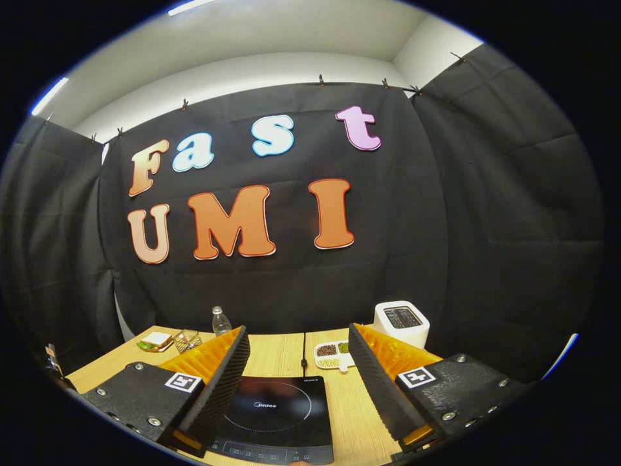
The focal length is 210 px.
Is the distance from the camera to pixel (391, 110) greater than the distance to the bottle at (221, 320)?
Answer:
Yes
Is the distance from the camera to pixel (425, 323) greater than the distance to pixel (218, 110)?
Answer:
No
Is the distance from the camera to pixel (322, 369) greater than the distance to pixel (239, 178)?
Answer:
No
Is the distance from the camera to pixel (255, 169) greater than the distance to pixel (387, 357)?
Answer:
Yes
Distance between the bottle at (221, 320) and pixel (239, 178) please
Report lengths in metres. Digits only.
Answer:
0.626
